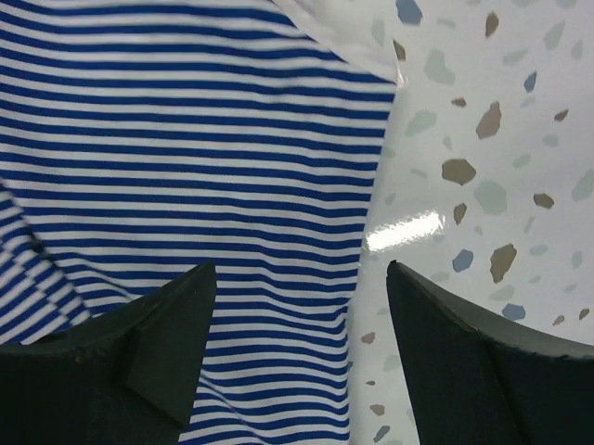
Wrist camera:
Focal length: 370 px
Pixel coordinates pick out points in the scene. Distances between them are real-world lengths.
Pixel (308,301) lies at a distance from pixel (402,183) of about 96 mm.
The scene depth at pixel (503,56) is 212 mm.
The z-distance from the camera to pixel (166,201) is 224 mm.
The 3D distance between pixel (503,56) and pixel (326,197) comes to 133 mm.
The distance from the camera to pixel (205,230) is 228 mm.
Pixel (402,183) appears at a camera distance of 227 mm.
